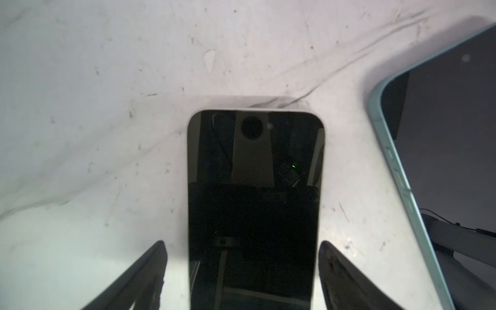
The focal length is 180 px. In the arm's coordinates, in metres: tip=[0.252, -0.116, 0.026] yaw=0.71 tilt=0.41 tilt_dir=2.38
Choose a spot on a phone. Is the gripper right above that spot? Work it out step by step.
Phone: pixel (433, 107)
Spot straight below the gripper: (242, 247)
Error right in the image ≈ 0.094 m
Error up in the image ≈ 0.072 m
Image right, in the arm's axes = (cos(yaw), sin(yaw)) = (cos(0.71), sin(0.71)) = (0.758, 0.652)
Image up, in the arm's axes = (-sin(yaw), cos(yaw)) = (-0.652, 0.758)
Move = error right · image right + error up · image up = 0.094 · (0.758, 0.652) + 0.072 · (-0.652, 0.758) = (0.024, 0.116) m
New position = tip + move = (0.252, -0.116) + (0.024, 0.116) = (0.276, 0.000) m
Distance to move = √(0.024² + 0.116²) = 0.118 m
Lined up (within 0.02 m)? 0.118 ≥ 0.02, so no
